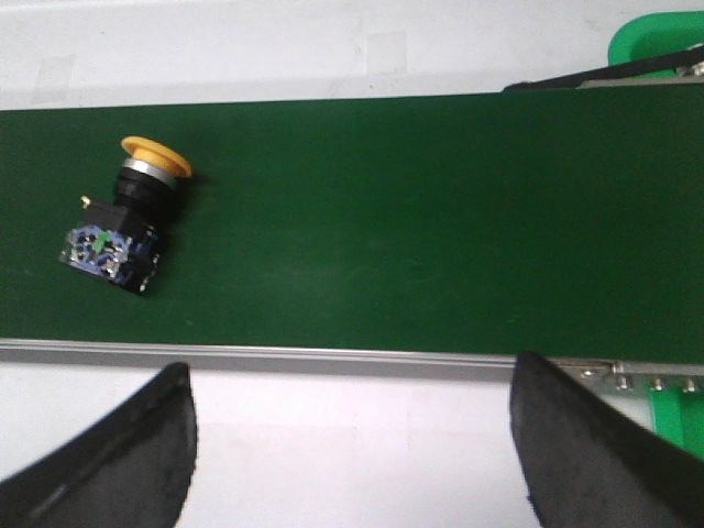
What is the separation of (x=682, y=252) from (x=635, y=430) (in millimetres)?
215

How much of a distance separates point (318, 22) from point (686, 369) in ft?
1.158

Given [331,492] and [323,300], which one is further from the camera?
[331,492]

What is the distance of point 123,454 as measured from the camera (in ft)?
0.265

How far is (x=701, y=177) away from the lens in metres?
0.274

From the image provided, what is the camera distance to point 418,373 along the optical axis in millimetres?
325

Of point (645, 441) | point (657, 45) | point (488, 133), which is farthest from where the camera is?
point (657, 45)

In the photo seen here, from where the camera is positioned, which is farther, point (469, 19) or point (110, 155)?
point (469, 19)

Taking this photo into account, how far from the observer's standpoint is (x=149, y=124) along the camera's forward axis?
336 millimetres

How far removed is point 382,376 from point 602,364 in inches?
4.97

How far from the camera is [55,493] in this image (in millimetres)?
68

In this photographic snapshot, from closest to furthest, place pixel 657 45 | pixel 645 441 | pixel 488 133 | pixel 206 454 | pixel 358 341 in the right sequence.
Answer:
pixel 645 441 → pixel 358 341 → pixel 488 133 → pixel 206 454 → pixel 657 45

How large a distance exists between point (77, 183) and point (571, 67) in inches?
13.34

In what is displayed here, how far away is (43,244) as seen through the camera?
314mm

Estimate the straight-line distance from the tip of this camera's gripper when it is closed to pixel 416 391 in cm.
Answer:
21.6

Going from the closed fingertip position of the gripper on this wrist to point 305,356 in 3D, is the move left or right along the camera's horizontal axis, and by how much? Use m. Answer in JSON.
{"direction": "left", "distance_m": 0.025}

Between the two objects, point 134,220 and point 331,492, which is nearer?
point 134,220

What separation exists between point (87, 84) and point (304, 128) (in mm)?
237

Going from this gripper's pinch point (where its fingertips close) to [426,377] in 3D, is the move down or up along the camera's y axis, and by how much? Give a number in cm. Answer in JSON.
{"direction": "down", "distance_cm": 4.4}

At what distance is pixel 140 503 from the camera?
8.6 cm

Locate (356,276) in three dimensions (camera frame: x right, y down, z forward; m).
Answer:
(0.004, 0.013, 0.280)

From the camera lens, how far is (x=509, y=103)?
305 mm

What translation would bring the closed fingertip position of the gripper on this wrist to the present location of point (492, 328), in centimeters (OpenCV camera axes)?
(6.6, 0.5, 14.4)

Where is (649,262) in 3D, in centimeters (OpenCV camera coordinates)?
(14.4, 0.5, 26.1)

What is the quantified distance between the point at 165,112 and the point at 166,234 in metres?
0.084

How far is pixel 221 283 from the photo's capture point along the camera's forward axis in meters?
0.290

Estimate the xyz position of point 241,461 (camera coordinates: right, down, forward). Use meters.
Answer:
(-0.063, 0.124, 0.323)
